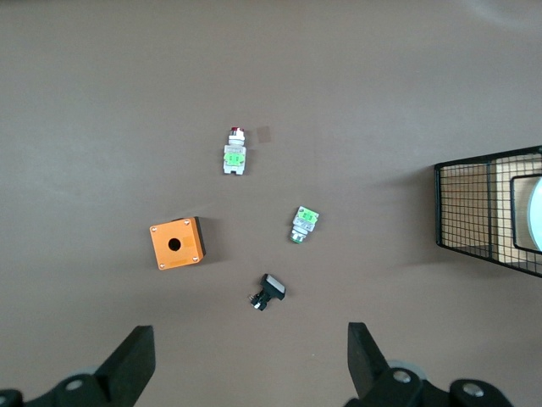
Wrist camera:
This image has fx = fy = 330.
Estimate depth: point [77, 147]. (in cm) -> 60.5 centimetres
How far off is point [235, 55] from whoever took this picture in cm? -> 60.1 centimetres
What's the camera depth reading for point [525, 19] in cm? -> 60.9 centimetres
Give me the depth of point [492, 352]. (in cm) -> 64.4 centimetres
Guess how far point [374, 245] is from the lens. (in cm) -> 62.7 centimetres
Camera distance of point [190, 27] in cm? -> 59.6 centimetres
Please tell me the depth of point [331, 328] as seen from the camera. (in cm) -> 63.4 centimetres
